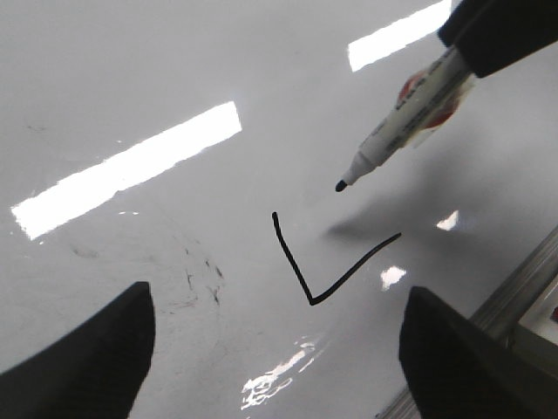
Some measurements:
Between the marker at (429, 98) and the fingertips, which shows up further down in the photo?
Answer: The fingertips.
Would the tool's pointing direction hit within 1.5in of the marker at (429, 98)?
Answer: No.
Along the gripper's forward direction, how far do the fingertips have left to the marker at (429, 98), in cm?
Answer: 9.7cm.
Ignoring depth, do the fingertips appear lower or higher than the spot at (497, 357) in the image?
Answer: Higher.
